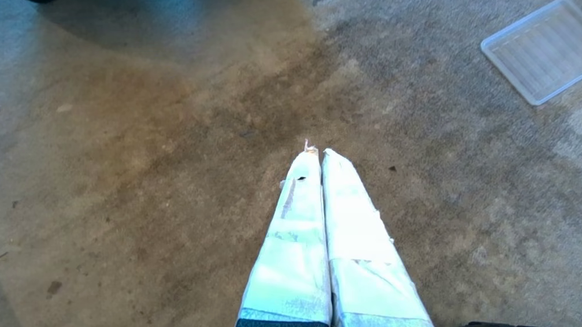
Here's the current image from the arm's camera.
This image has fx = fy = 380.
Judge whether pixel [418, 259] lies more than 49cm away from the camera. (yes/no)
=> yes
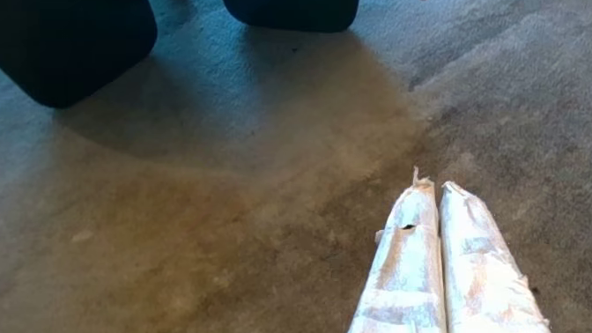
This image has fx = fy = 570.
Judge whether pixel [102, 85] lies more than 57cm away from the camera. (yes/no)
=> yes
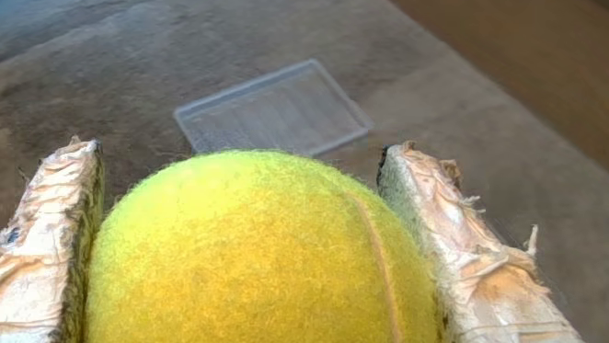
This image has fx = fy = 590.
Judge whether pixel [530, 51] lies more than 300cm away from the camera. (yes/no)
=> no
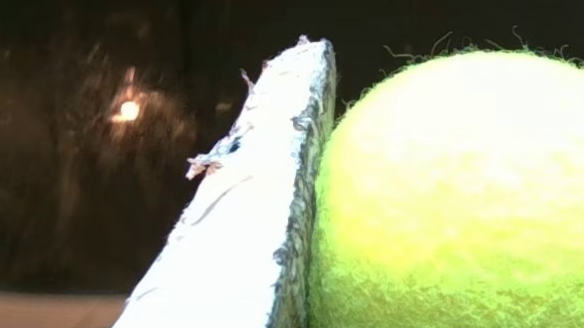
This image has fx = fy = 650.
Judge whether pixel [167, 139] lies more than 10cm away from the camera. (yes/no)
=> yes
